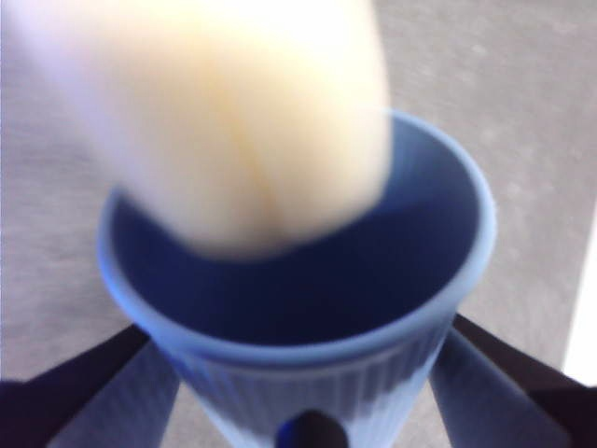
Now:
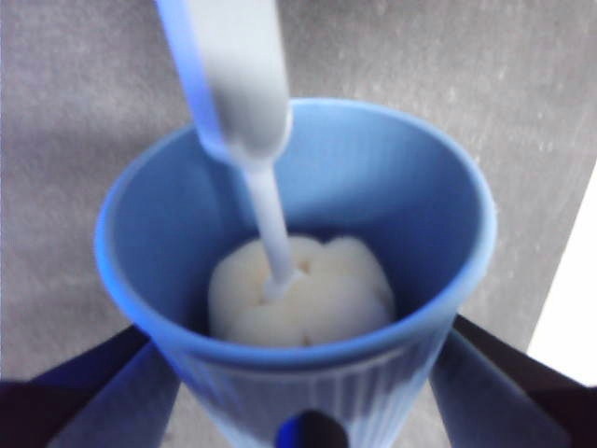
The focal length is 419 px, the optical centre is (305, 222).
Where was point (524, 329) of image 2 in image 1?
[573, 249]
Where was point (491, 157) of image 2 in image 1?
[498, 47]
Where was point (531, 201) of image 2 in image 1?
[558, 98]
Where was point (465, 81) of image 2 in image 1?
out of view
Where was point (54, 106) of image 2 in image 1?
out of view
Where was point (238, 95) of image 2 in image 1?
out of view
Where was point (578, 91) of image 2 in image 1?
out of view
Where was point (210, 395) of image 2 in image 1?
on the gripper
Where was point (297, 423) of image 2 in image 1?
on the gripper
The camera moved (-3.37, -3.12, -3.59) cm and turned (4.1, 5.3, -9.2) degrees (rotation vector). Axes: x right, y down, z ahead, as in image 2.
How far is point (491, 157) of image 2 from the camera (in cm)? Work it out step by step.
In image 1: (498, 47)
Lens distortion: small
With the camera's turn undone = (498, 47) rotated by (-4.1, -5.3, 9.2) degrees = (470, 115)
Parallax in y = 115 - 157 = -42 px
Pixels from centre = 115 - 222 = -107 px
Depth = (focal length * move down - pixels from centre * move ahead) / parallax = (419 * (-3.12) - (-107) * (-3.59)) / (-42) = (-1307.28 - 384.13) / (-42) = -1691.41 / (-42) = 40.3 cm
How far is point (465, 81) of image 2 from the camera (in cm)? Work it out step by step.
In image 1: out of view, so can't triangulate
Estimated depth: about 32.9 cm
